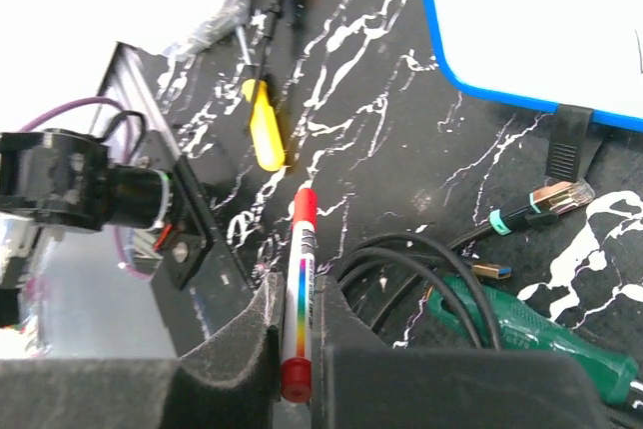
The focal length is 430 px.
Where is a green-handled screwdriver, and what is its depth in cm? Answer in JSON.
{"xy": [529, 331], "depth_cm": 18.0}
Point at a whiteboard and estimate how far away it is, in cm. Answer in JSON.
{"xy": [635, 54], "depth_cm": 14.3}
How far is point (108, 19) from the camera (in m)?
0.584
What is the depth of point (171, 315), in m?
0.432
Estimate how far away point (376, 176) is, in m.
0.272
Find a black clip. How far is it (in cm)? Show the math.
Pixel: (576, 138)
Opposite edges: (572, 181), (583, 107)
Apparent size = sqrt((583 - 572)**2 + (181 - 107)**2) = 75 px
Real size ~ 3.0 cm
Distance = focal length * real size / apparent size = 430 * 3.0 / 75 = 17.2 cm
